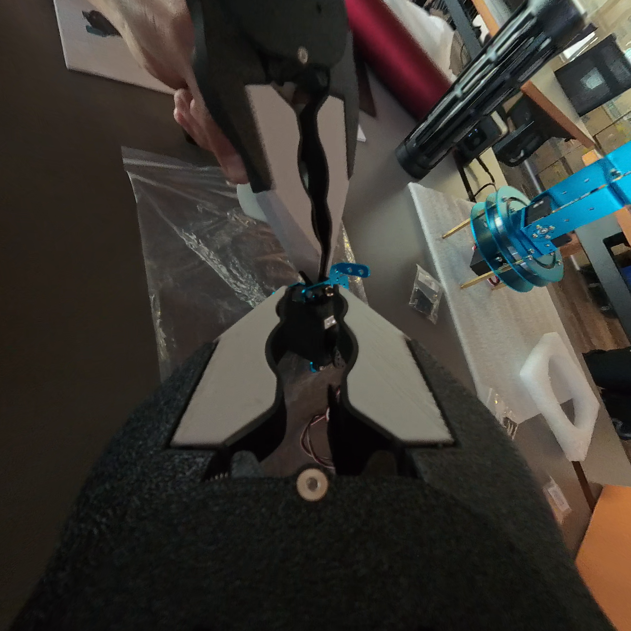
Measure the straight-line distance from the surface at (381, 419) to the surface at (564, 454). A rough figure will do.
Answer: ~0.40m.
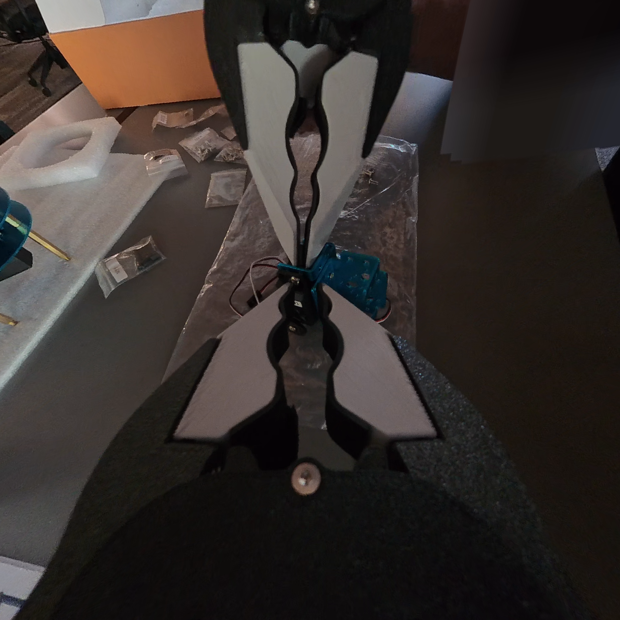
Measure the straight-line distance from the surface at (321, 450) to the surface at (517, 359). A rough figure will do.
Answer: ~0.14m.
